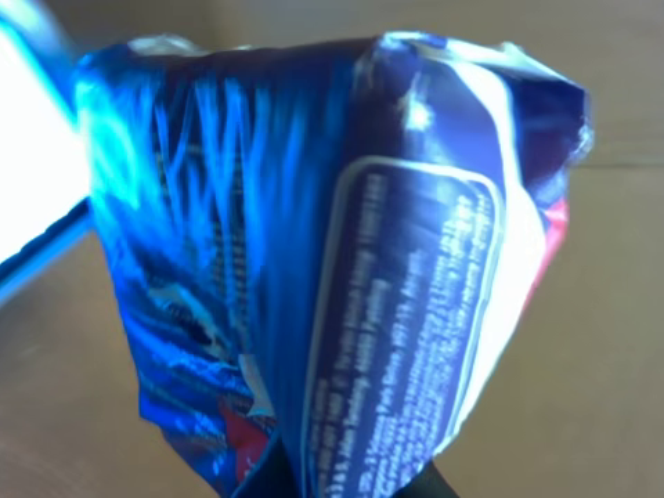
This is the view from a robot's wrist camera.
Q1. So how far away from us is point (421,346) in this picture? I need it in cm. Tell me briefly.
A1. Looking through the camera, point (421,346) is about 6.4 cm away.

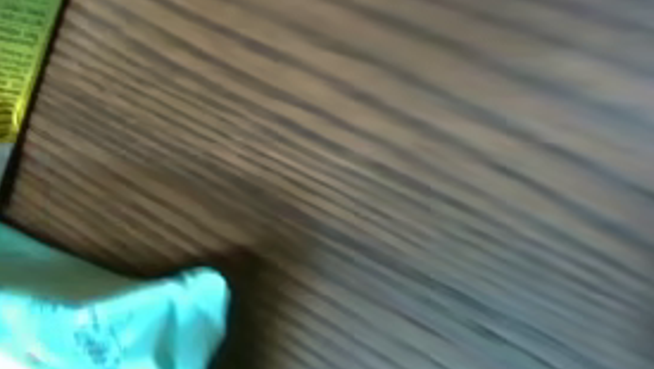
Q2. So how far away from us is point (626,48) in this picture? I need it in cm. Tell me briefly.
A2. Looking through the camera, point (626,48) is about 11.0 cm away.

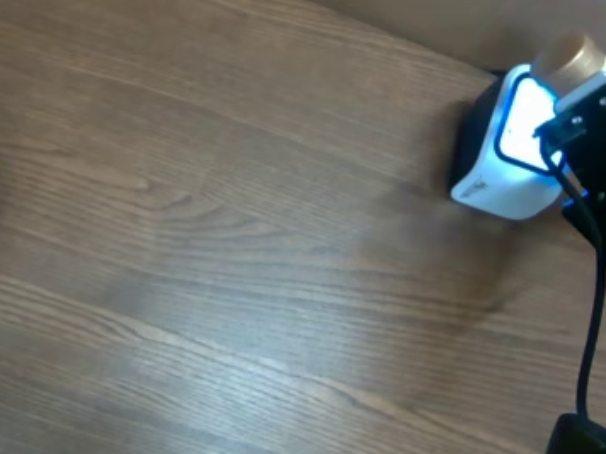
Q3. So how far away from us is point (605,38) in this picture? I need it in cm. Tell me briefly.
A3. Looking through the camera, point (605,38) is about 56.5 cm away.

